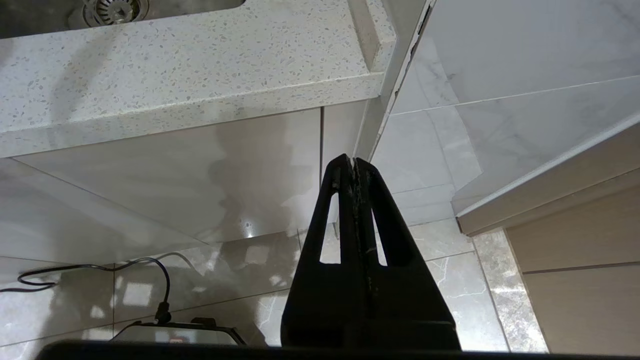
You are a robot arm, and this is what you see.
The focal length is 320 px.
- Which sits further from the lens, the spot at pixel (540, 267) or the spot at pixel (620, 199)?
- The spot at pixel (540, 267).
- How far from the spot at pixel (472, 311) is the spot at pixel (620, 199)?
- About 56.1 centimetres.
- Estimate the distance between the camera and the spot at pixel (472, 311).
- About 107.1 centimetres.
- In this picture, how far from the camera is the spot at pixel (467, 263)?
- About 109.9 centimetres.
